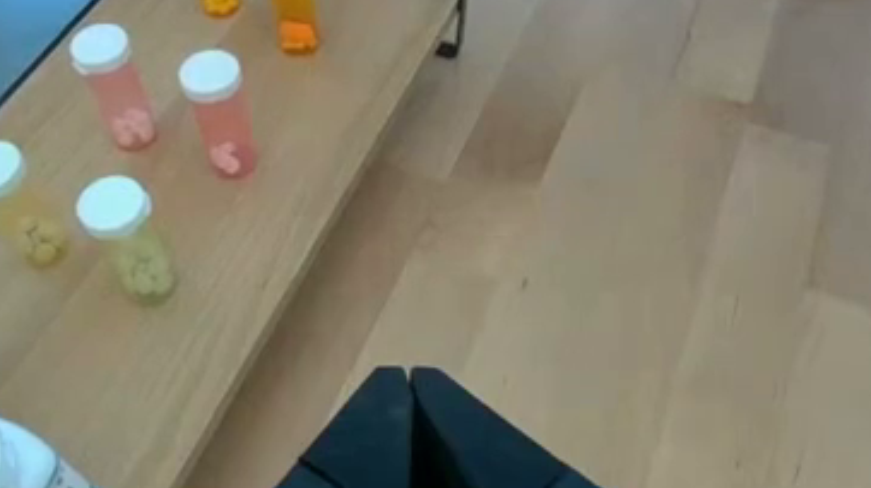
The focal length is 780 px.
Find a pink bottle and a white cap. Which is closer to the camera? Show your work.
Pink bottle: pixel (102, 46), depth ≈ 35.7 cm
White cap: pixel (114, 200), depth ≈ 31.1 cm
Depths: 31.1 < 35.7
Closer to the camera: white cap
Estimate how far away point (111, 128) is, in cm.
39.2
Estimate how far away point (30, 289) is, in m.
0.36
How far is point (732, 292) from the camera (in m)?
0.40
